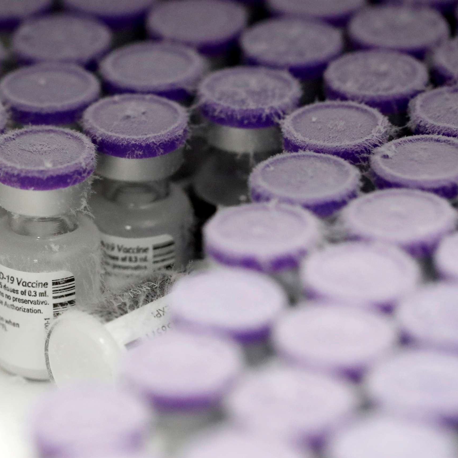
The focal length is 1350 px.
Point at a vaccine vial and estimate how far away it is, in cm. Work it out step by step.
Position in the image: (39, 242)
Edges: (26, 376), (49, 128)
Apparent size = sqrt((49 - 26)**2 + (376 - 128)**2) = 249 px
Actual size ~ 3.6 cm
Depth = focal length * actual size / apparent size = 1350 * 3.6 / 249 = 19.5 cm
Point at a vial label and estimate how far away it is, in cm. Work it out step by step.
Position in the image: (26, 313)
Edges: (13, 368), (34, 273)
Apparent size = sqrt((34 - 13)**2 + (368 - 273)**2) = 97 px
Actual size ~ 1.4 cm
Depth = focal length * actual size / apparent size = 1350 * 1.4 / 97 = 19.5 cm
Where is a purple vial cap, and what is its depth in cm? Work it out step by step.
Position in the image: (292, 404)
Edges: (225, 402), (358, 405)
Apparent size = sqrt((358 - 225)**2 + (405 - 402)**2) = 133 px
Actual size ~ 1.5 cm
Depth = focal length * actual size / apparent size = 1350 * 1.5 / 133 = 15.2 cm
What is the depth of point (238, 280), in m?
0.162
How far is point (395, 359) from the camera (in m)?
0.152
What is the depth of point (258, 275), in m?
0.164
